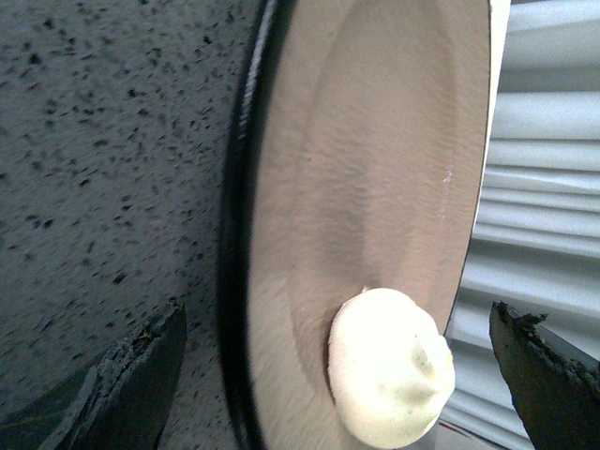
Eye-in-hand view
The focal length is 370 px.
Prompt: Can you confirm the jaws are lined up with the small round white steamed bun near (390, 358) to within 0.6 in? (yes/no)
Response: no

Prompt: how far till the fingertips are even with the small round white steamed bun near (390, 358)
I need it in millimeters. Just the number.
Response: 10

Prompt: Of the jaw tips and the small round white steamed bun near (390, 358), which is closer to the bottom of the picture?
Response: the small round white steamed bun near (390, 358)

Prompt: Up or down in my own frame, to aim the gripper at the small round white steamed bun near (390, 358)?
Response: down

